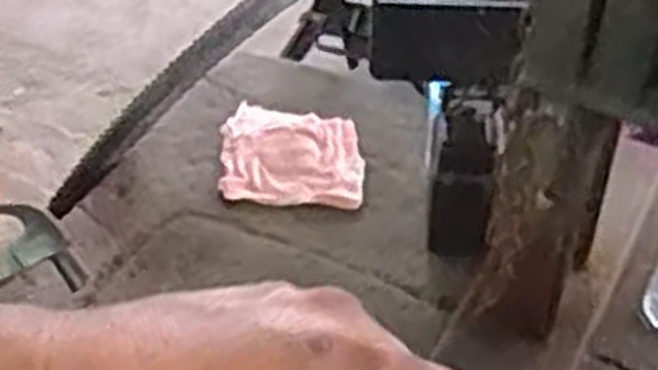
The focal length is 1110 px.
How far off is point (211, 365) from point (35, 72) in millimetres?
2680

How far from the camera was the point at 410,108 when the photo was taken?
1.425m

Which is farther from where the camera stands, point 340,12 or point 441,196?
point 340,12

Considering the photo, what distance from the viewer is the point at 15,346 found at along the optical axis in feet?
0.983

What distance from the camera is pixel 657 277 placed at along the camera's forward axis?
124.0cm

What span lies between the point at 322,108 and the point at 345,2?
9.95 inches

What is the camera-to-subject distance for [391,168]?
1.396 m

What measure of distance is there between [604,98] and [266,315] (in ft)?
1.874

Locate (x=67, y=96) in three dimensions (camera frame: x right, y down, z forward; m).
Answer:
(-0.682, -0.230, 2.856)

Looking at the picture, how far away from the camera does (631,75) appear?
82.1cm

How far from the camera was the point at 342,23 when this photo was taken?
1.702 metres

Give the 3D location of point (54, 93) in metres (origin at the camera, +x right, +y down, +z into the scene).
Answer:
(-0.715, -0.238, 2.850)

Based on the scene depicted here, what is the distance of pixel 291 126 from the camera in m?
1.443

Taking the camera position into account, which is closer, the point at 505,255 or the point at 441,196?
the point at 505,255

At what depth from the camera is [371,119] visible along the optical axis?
1.444 metres

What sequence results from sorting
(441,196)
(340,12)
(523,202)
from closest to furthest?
(523,202), (441,196), (340,12)

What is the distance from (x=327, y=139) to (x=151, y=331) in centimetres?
111.0

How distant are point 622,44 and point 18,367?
0.606 metres

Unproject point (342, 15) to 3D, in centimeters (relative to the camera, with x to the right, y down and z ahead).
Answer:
(2.0, -26.1, 170.2)

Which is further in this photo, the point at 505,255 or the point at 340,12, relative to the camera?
the point at 340,12

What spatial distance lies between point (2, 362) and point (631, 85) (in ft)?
2.048

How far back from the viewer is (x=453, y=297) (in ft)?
4.048

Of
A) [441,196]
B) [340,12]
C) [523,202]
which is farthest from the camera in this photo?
[340,12]
